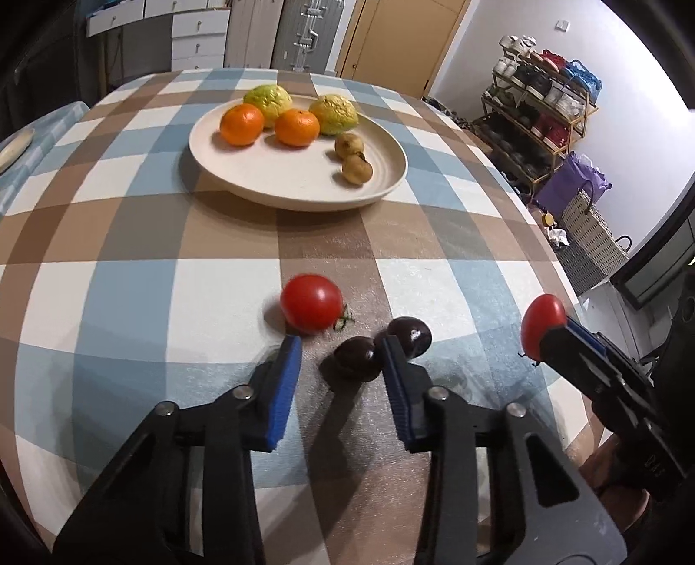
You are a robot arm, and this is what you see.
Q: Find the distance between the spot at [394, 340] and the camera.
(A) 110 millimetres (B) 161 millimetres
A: (A) 110 millimetres
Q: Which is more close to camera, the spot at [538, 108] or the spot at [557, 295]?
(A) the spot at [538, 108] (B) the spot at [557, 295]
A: (B) the spot at [557, 295]
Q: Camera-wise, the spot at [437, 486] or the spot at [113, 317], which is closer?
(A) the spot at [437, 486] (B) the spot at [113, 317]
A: (A) the spot at [437, 486]
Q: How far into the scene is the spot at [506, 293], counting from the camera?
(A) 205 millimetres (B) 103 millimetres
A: (A) 205 millimetres
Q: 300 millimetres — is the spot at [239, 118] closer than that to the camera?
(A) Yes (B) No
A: (A) Yes
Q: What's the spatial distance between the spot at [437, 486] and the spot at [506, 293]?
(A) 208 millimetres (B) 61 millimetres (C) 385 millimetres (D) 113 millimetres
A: (A) 208 millimetres
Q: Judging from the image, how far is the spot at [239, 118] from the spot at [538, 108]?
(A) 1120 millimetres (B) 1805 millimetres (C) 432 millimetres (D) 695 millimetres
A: (B) 1805 millimetres
